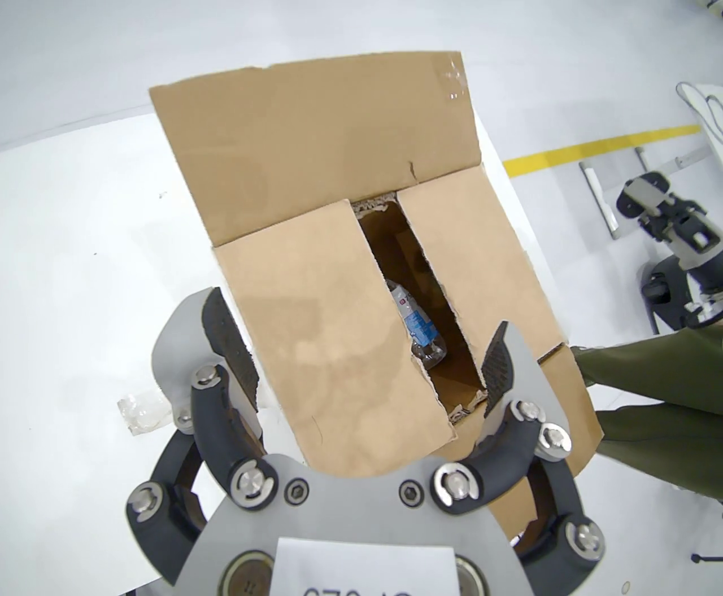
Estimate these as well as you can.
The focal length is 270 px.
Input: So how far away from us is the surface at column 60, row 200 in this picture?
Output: The camera is 0.328 meters from the surface at column 60, row 200.
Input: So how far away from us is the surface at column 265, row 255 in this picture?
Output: The camera is 0.228 meters from the surface at column 265, row 255.
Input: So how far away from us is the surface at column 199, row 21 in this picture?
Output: The camera is 1.063 meters from the surface at column 199, row 21.
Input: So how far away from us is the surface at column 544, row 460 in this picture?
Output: The camera is 0.075 meters from the surface at column 544, row 460.
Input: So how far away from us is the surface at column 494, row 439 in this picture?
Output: The camera is 0.072 meters from the surface at column 494, row 439.
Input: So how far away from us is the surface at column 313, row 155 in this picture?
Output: The camera is 0.235 meters from the surface at column 313, row 155.
